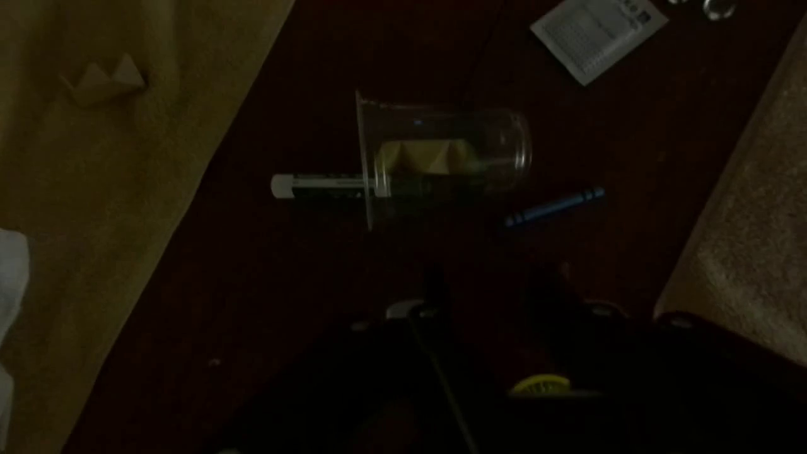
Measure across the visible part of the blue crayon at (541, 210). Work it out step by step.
Physical size ≈ 7.5 cm
Edges: (504, 222), (604, 190)
Size in the image = √((604 - 504)² + (222 - 190)²) = 105 px
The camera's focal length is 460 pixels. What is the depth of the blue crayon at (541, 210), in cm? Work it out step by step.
Distance from the camera = focal length · physical size / size in the image = 460 · 7.5 / 105 = 32.9 cm
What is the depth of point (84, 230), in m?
0.374
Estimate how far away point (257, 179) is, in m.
0.374
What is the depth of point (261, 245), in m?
0.367
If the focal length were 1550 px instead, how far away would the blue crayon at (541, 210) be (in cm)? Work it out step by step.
Distance from the camera = focal length · physical size / size in the image = 1550 · 7.5 / 105 = 110.7 cm
